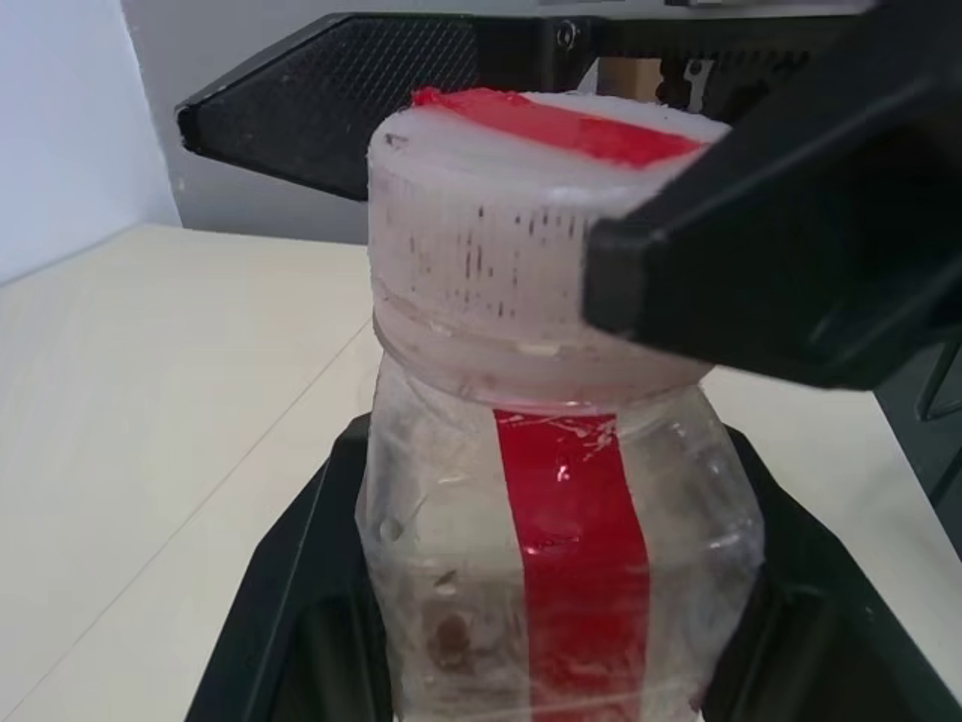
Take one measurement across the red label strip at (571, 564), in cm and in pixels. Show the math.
Real size ≈ 1.2 cm
Edge pixels: (523, 570), (647, 555)
Size in pixels = √((647 − 523)² + (570 − 555)²) = 125 px
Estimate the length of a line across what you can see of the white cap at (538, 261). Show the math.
Real size ≈ 2.7 cm
Edge pixels: (538, 143), (538, 408)
Size in pixels = 408 − 143 = 265 px
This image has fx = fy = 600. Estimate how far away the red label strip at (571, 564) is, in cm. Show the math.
Depth = focal length × real size ÷ size in pixels = 600 × 1.2 ÷ 125 = 5.8 cm
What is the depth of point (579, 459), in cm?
5.8
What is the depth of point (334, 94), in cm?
10.0
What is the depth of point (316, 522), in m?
0.065
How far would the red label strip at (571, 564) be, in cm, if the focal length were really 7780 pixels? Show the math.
Depth = focal length × real size ÷ size in pixels = 7780 × 1.2 ÷ 125 = 74.7 cm
